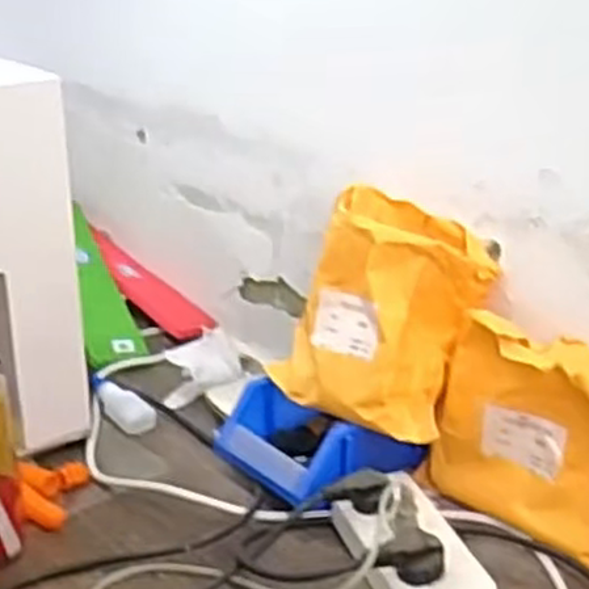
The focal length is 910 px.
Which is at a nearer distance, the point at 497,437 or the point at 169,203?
the point at 497,437

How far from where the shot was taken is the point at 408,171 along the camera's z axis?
2.634 ft

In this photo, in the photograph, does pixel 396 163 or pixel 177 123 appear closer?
pixel 396 163

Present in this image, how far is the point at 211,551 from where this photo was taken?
72.3 centimetres

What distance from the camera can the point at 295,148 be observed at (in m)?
0.891

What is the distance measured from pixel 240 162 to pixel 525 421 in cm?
42.3

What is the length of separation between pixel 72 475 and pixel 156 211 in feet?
1.396

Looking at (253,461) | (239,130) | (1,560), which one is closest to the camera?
(1,560)

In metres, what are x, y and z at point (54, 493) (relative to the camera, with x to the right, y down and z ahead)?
(-0.206, 0.171, 0.799)

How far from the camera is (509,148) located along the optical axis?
2.384 feet

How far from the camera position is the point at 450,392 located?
765mm

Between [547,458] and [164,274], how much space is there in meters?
0.609

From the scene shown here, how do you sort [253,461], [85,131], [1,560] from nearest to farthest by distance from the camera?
[1,560] < [253,461] < [85,131]

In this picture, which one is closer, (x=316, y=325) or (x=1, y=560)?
(x=1, y=560)

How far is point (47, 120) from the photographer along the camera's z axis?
73.8 centimetres

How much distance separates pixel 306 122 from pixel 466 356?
281 millimetres

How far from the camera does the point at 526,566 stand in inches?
27.76

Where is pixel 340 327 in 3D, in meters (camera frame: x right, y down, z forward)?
(0.039, 0.028, 0.776)

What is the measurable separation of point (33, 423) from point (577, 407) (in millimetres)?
462

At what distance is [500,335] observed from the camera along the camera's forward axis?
2.304 ft

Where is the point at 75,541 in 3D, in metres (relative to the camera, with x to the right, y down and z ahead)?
(-0.175, 0.197, 0.742)

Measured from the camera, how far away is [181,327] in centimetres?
107.5

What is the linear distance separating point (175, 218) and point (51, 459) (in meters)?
0.376
